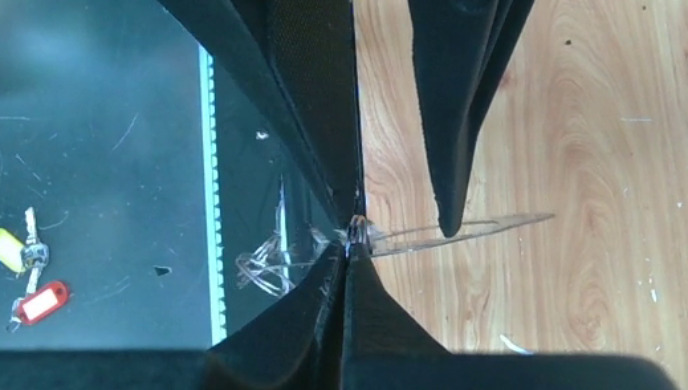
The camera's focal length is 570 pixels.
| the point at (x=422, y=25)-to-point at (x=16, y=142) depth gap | 42 cm |
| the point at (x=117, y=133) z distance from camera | 50 cm |
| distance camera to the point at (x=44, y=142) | 51 cm |
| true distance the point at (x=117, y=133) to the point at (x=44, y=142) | 7 cm |
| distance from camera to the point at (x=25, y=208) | 51 cm |
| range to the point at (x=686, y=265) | 41 cm |
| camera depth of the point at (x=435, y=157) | 13 cm |
